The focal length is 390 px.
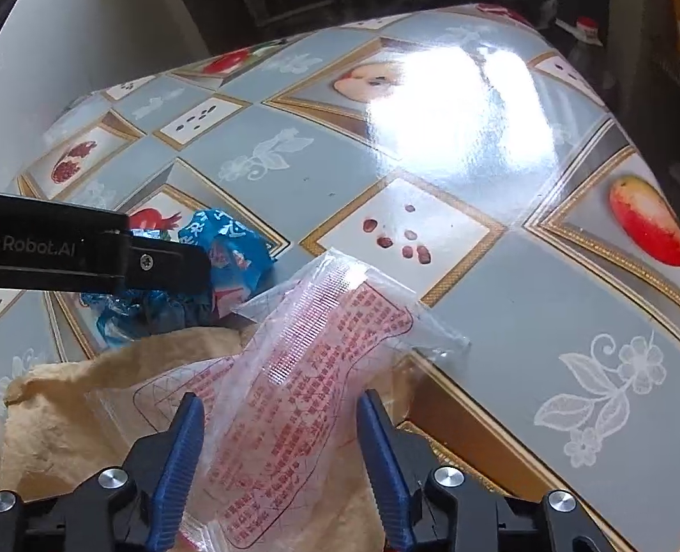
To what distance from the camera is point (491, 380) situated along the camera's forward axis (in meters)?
0.128

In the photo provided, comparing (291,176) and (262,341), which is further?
(291,176)

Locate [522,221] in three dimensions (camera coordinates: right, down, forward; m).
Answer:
(0.082, -0.025, 0.162)

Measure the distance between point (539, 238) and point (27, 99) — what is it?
600 mm

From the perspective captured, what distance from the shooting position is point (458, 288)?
0.496ft

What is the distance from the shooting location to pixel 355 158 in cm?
20.8

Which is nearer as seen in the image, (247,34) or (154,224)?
(154,224)

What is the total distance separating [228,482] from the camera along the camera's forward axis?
0.332 feet

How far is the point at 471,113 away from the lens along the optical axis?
0.696 feet

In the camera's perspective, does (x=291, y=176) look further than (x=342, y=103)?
No

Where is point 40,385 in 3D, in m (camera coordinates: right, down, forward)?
(-0.110, 0.039, 0.110)

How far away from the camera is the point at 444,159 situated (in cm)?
19.4

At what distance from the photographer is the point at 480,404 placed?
0.408 feet

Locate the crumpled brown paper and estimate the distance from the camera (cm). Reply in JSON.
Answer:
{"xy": [66, 428], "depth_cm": 10.6}

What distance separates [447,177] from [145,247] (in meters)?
0.141

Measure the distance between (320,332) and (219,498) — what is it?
60 millimetres

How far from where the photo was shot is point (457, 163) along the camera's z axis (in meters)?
0.190

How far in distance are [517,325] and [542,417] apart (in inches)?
1.41
